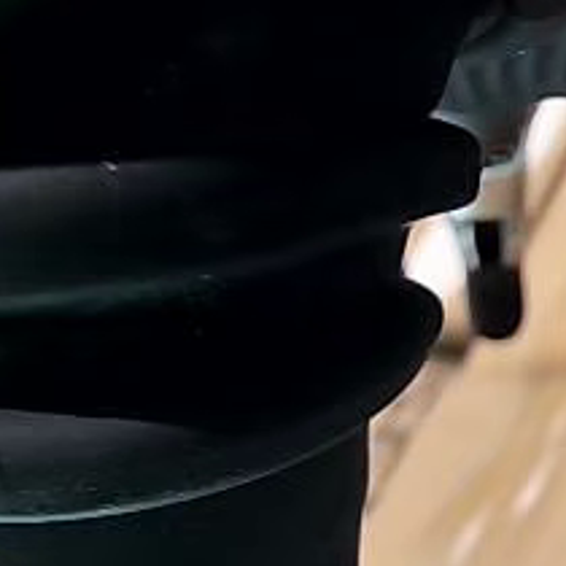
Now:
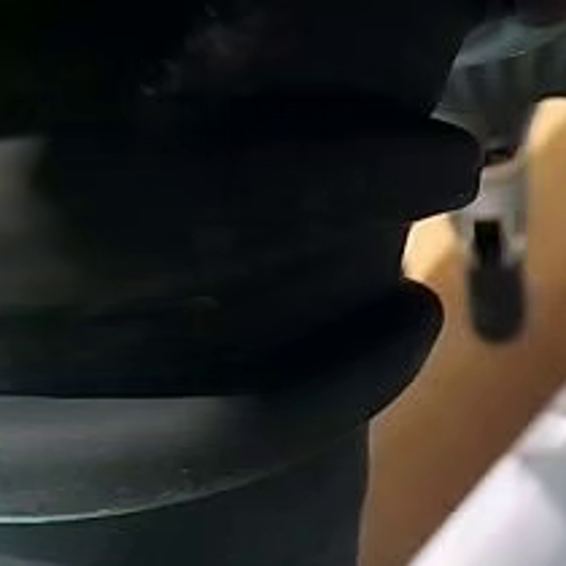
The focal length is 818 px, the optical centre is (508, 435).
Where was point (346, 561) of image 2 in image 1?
on the gripper
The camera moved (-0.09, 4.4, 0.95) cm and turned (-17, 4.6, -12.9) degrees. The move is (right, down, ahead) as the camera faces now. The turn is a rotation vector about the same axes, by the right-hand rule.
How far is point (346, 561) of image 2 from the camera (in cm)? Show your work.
In image 1: it moves with the camera, so can't triangulate
Depth by eye: about 7.3 cm
